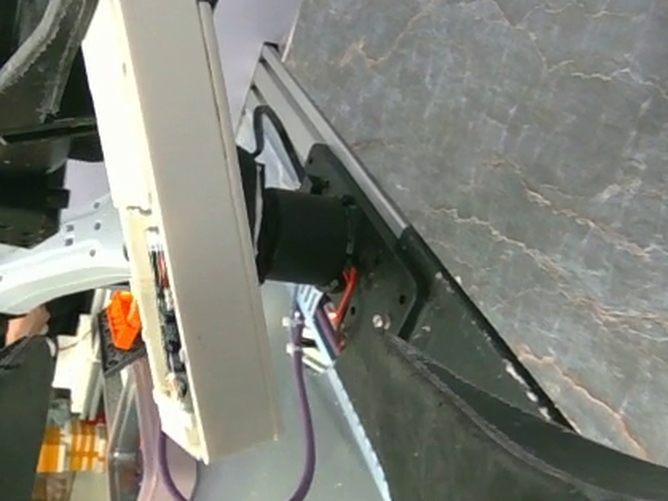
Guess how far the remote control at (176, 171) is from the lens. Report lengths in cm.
14.1 centimetres
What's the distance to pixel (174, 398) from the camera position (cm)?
15.6 centimetres
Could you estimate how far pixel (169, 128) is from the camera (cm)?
14.0 centimetres
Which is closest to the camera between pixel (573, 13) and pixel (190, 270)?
Pixel (190, 270)
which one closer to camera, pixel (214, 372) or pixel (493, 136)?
Pixel (214, 372)
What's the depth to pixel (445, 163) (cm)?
41.1 centimetres
